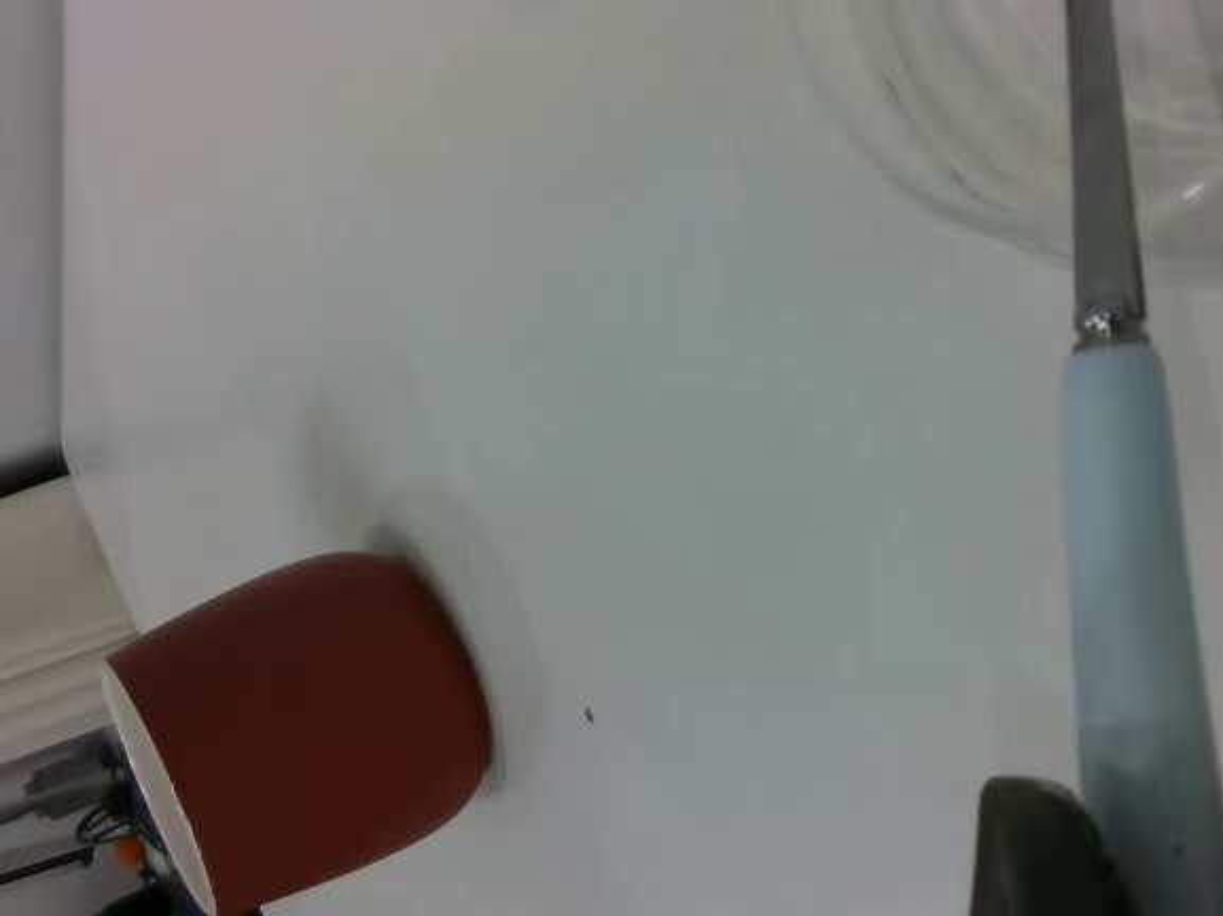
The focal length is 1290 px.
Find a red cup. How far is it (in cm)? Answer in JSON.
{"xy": [304, 726], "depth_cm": 34.6}
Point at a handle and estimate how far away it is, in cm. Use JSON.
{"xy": [1147, 743], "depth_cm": 11.8}
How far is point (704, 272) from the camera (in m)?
0.221
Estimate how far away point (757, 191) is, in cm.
20.2
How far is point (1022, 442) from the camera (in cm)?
17.5
